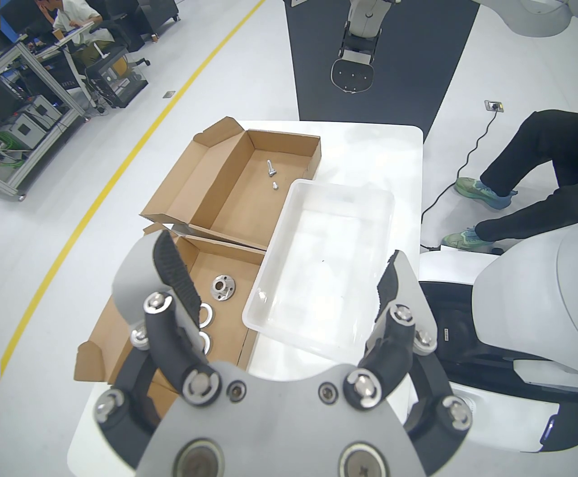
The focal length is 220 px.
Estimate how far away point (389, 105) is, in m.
1.07
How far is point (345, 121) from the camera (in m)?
1.23
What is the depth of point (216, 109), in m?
2.02
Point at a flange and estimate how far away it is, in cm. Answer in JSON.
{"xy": [222, 287], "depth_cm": 46.8}
